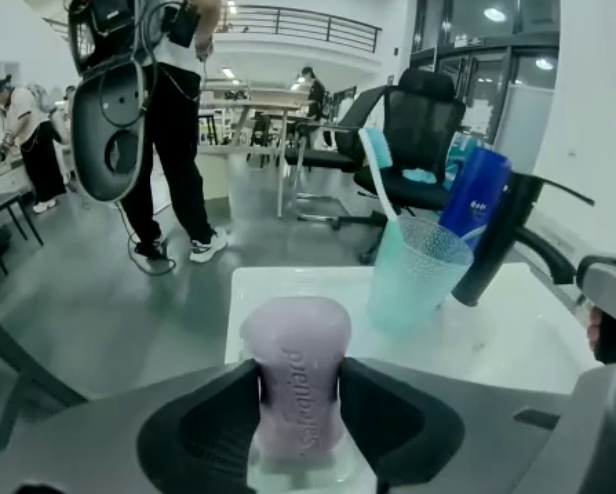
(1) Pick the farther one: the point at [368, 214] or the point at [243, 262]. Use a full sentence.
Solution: In this photo, of the point at [368, 214] and the point at [243, 262], the more distant one is the point at [368, 214].
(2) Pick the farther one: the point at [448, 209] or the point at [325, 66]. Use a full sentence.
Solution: In this photo, of the point at [448, 209] and the point at [325, 66], the more distant one is the point at [325, 66].
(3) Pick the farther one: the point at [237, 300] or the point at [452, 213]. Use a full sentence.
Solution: In this photo, of the point at [237, 300] and the point at [452, 213], the more distant one is the point at [237, 300].
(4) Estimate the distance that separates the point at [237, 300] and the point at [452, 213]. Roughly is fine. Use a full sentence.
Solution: The direct distance between the point at [237, 300] and the point at [452, 213] works out to 23 cm.
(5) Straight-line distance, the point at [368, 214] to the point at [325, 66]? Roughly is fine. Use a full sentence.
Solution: Going straight from the point at [368, 214] to the point at [325, 66] covers 499 cm.
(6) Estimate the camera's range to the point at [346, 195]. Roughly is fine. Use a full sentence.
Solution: From the viewpoint of this photo, the point at [346, 195] is 201 cm away.
